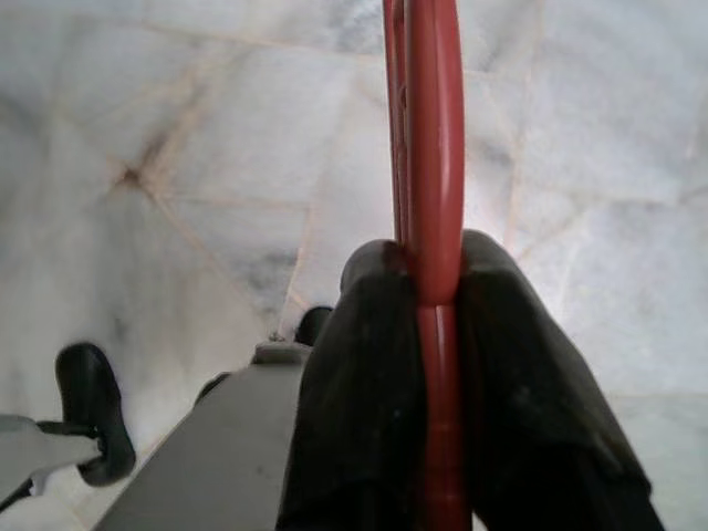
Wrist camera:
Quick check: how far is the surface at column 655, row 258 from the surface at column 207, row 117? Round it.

67 cm

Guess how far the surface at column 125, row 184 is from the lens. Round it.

63 cm

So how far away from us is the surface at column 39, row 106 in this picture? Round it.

63 cm

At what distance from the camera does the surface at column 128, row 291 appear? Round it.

62 cm

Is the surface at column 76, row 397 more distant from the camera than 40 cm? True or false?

true

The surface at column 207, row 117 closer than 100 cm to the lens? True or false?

true

